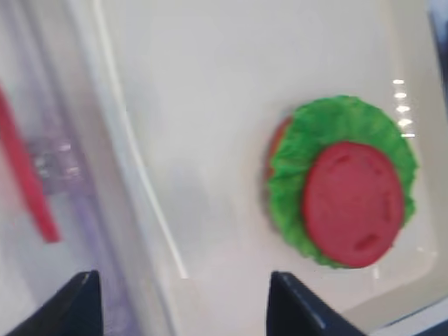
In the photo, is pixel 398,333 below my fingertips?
yes
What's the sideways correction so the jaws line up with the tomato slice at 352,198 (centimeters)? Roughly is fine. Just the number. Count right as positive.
+11
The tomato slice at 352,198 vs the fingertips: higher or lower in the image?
higher
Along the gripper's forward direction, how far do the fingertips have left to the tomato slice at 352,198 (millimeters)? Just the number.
159
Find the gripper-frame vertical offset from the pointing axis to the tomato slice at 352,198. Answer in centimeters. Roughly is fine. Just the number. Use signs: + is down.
+4
